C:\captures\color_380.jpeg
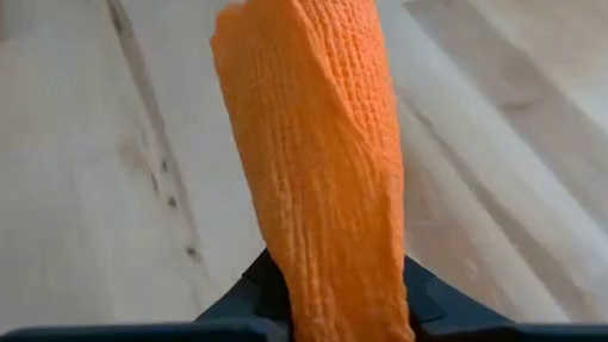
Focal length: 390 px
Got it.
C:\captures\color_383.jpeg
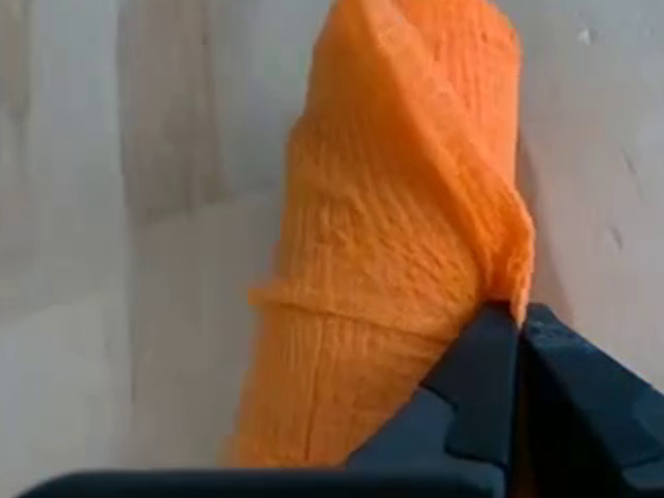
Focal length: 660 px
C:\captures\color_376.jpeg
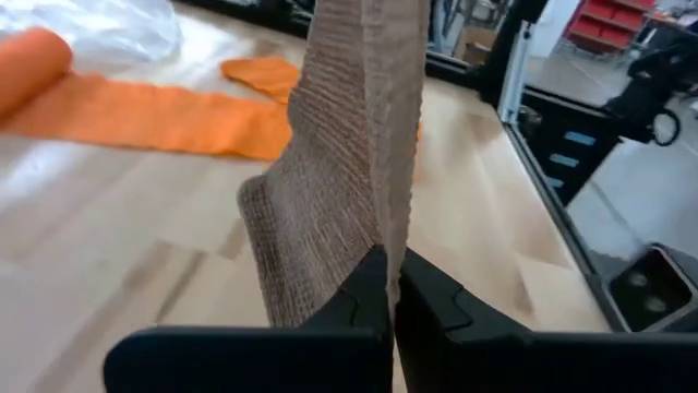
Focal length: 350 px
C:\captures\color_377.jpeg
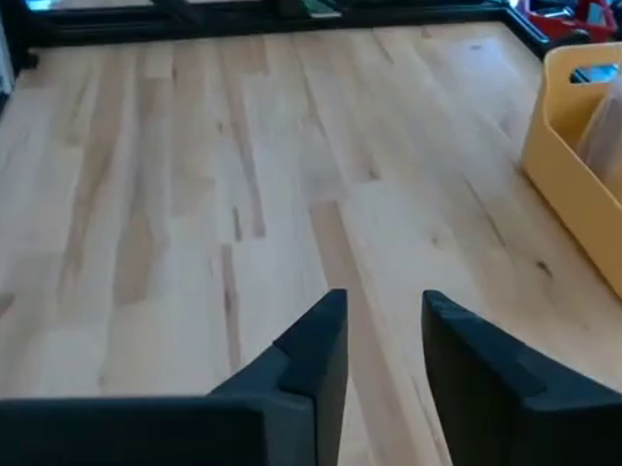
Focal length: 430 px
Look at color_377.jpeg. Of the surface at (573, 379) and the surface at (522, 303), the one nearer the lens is the surface at (573, 379).
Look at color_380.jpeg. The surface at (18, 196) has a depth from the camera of 19.0 centimeters.
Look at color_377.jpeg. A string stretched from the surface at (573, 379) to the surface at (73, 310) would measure 37.8 centimeters.
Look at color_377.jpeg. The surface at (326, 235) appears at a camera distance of 40.7 centimeters.
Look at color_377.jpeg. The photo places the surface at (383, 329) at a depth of 34.4 centimeters.
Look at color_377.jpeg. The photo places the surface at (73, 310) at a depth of 35.9 centimeters.
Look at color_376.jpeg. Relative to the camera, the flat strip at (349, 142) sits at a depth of 13.6 centimeters.
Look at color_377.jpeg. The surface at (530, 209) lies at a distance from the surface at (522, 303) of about 12.0 centimeters.
